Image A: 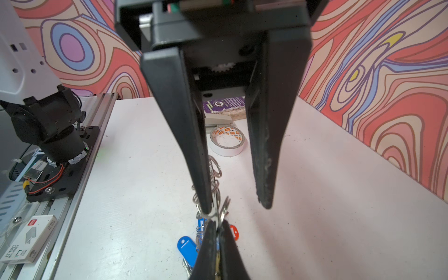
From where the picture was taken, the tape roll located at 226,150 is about 37.5 centimeters away.
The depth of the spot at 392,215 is 30.0 centimeters.
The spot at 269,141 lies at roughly 7.4 centimeters from the camera.
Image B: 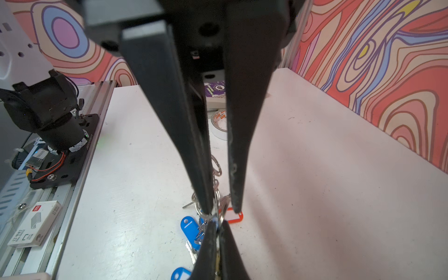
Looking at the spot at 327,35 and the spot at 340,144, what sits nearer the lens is the spot at 340,144.
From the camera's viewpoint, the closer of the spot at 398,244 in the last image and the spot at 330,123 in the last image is the spot at 398,244 in the last image.
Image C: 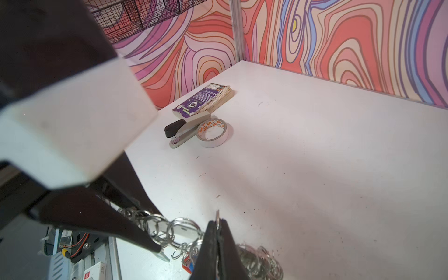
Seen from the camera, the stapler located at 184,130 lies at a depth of 46.0 centimeters.
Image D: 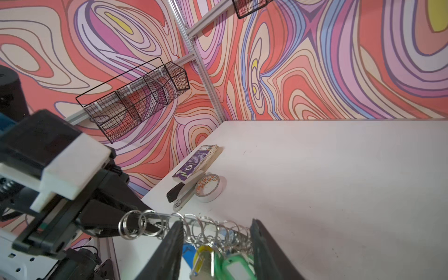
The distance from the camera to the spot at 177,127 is 79.7 centimeters.
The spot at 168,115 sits 76.4 centimeters from the camera.
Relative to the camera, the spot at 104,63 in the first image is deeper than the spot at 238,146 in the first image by 14.2 centimeters.
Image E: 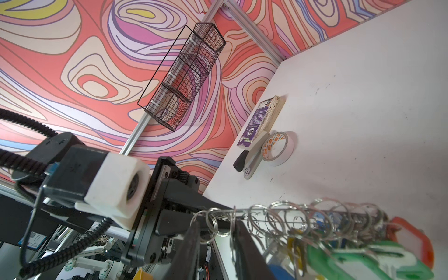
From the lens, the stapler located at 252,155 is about 47.5 centimeters away.
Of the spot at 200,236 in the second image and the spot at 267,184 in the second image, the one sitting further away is the spot at 267,184 in the second image.
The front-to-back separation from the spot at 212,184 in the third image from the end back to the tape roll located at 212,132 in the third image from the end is 9.9 centimeters.
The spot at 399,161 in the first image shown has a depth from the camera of 41.6 centimeters.
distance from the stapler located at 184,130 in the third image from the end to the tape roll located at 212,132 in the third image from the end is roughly 8.4 centimeters
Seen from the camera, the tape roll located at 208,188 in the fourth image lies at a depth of 50.5 centimeters.
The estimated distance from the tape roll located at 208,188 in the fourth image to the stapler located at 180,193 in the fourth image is 9.1 centimeters.
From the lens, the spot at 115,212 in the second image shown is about 25.6 centimeters away.
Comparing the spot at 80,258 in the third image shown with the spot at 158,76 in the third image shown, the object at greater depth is the spot at 158,76 in the third image shown.
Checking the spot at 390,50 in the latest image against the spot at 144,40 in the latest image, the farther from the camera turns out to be the spot at 144,40 in the latest image.
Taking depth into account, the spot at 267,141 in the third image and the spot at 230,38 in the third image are 56.9 centimeters apart.
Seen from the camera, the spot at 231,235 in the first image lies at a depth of 7.7 centimeters.
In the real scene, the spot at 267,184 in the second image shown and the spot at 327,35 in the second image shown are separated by 57.8 centimeters, point to point.
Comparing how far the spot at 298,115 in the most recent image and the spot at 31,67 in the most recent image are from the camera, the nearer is the spot at 298,115 in the most recent image.
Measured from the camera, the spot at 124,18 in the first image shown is 7.2 centimeters away.
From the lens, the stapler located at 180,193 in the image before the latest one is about 50.3 centimeters away.
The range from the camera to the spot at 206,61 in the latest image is 65.1 centimeters.
